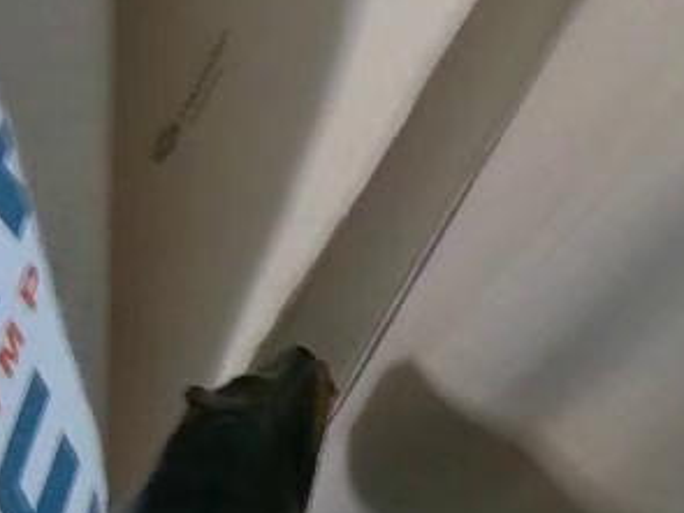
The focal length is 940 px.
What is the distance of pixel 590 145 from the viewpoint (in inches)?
4.27

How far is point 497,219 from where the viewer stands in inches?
4.57

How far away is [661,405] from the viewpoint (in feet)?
0.361

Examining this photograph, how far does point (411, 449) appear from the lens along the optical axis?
0.125m

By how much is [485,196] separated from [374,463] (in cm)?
4.0

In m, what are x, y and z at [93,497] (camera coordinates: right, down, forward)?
(-0.031, 0.030, 0.122)

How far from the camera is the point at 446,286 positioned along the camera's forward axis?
0.120m

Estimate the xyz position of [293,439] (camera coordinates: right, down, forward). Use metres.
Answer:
(-0.004, 0.018, 0.091)

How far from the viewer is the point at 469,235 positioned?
118 mm

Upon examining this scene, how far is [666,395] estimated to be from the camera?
10.9 centimetres

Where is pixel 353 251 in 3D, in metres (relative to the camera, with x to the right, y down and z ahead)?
(0.002, -0.001, 0.115)

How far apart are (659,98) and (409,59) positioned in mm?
29

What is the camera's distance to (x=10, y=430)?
0.447ft

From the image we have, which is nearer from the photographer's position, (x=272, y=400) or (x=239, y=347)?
(x=272, y=400)

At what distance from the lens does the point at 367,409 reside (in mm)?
127

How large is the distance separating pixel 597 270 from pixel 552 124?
0.062 feet

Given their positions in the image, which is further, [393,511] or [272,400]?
[393,511]
